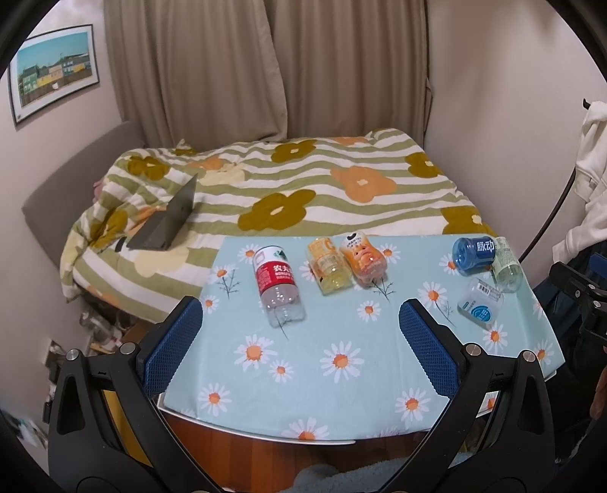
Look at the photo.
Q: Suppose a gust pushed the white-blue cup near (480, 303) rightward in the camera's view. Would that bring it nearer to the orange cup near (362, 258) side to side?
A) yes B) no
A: B
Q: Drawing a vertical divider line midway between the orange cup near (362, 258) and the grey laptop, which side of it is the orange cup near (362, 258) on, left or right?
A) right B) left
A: A
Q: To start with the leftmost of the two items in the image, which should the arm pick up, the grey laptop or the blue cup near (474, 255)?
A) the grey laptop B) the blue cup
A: A
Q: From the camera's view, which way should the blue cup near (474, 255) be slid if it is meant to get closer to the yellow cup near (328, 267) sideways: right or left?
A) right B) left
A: B
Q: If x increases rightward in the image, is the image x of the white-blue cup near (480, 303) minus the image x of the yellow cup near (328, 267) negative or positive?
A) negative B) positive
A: B
